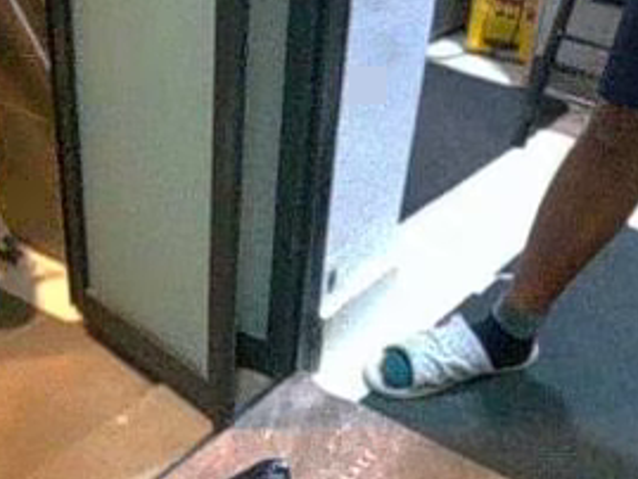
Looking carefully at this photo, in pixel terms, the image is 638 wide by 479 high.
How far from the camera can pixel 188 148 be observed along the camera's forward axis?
107.5 cm

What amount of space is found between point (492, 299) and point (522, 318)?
185 mm

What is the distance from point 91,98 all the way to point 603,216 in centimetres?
61.7

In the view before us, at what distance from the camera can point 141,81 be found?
3.574 feet

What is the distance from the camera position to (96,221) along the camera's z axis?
1234 mm

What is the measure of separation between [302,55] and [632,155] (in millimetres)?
384

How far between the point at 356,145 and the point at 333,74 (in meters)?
0.125

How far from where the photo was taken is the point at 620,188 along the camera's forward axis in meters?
1.108

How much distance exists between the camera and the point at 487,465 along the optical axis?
3.769ft

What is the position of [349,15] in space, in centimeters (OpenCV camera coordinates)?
(3.7, -24.1, 107.9)

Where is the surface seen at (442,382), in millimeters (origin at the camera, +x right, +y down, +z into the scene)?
(166, 191, 1252)

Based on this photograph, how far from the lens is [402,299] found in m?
1.451

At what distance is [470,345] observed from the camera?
4.149ft

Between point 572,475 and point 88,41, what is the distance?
0.766 m

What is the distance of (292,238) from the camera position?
1.159 m

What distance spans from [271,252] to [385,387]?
24.1 centimetres

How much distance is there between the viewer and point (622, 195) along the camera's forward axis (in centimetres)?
111.7

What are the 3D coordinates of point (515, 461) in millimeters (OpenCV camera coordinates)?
(248, 277, 1161)
